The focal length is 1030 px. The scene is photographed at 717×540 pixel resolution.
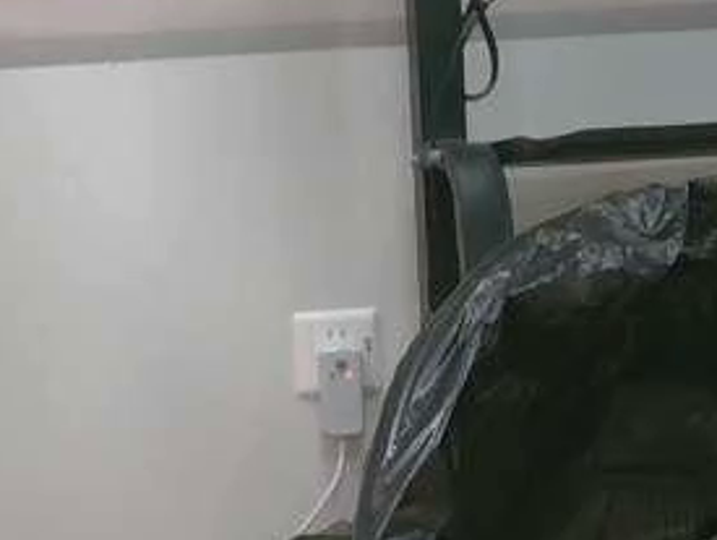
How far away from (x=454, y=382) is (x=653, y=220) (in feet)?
0.245

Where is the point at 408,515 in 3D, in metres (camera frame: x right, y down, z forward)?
(0.008, 0.042, 0.176)

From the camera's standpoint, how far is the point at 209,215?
3.299 ft

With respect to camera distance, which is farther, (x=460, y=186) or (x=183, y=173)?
(x=183, y=173)

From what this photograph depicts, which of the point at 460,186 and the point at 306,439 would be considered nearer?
the point at 460,186

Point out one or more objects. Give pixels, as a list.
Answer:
- cable (340,465)

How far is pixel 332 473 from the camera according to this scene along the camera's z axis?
1.039m

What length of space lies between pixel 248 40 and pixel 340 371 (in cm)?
33.3

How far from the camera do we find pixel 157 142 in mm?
994

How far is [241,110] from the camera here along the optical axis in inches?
39.42

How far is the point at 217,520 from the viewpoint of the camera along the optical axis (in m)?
1.031

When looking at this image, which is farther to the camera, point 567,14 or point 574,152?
point 567,14

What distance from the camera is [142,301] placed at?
3.295 ft

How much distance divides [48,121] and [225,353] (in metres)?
0.283

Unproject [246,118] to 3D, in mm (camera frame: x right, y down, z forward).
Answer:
(-110, -147, 1002)

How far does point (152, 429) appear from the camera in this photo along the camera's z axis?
39.97 inches

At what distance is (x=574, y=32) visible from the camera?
103.9 cm

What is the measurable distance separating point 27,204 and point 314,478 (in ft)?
1.292
